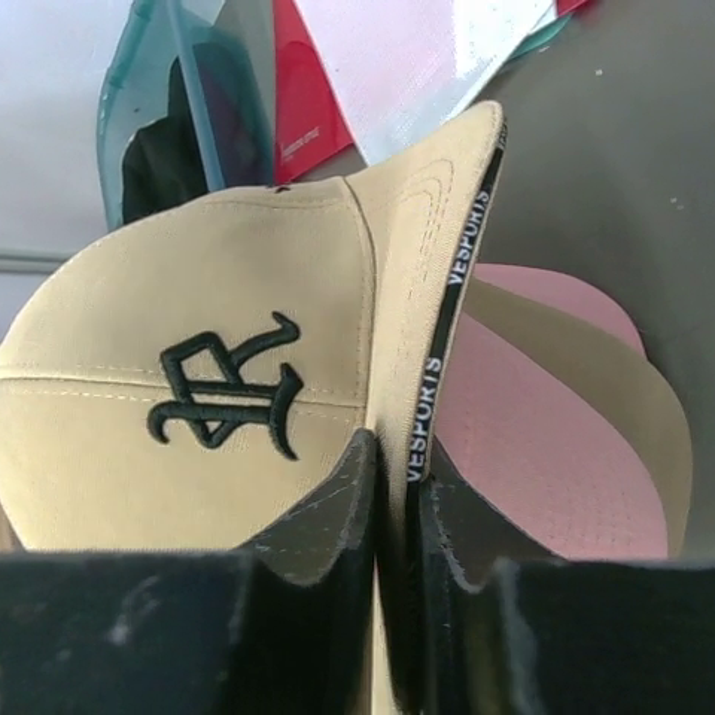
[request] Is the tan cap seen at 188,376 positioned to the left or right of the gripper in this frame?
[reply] Left.
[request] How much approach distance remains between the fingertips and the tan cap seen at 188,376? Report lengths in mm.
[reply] 24 mm.
